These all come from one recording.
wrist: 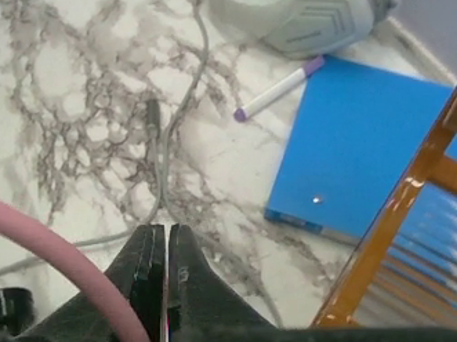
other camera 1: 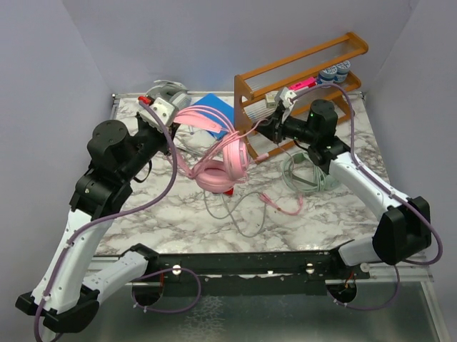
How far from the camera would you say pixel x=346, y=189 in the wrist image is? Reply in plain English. The distance between the camera and pixel x=346, y=189 in the wrist image comes out to 19.2in.
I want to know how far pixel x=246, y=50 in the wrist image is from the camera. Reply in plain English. Pixel x=246, y=50 in the wrist image appears at a camera distance of 23.8in.
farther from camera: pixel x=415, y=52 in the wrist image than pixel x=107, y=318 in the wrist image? yes
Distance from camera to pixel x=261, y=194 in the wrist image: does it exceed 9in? yes
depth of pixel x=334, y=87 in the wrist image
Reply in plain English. The distance from the camera to pixel x=334, y=87 in the wrist image is 22.5in.
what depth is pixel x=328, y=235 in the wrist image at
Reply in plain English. The depth of pixel x=328, y=235 in the wrist image is 18.4in.
